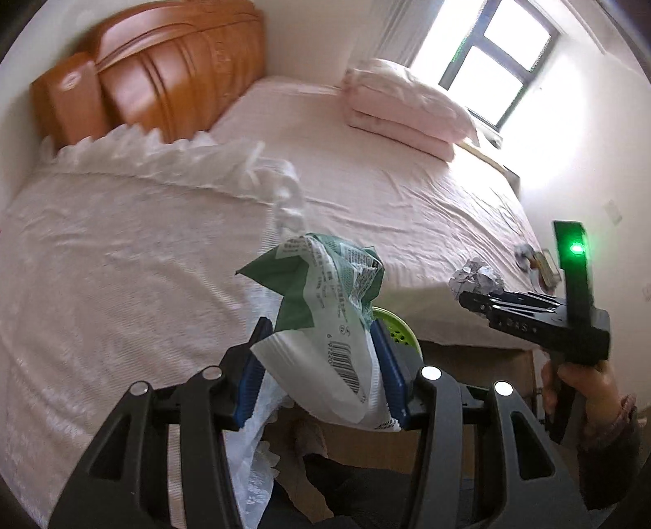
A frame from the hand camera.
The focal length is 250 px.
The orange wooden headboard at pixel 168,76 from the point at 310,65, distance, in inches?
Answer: 47.1
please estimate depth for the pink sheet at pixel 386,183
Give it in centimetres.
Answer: 93.7
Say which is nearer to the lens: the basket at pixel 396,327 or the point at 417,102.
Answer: basket at pixel 396,327
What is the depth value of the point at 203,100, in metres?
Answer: 0.694
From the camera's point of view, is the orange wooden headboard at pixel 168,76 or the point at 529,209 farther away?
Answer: point at 529,209
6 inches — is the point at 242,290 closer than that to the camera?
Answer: no
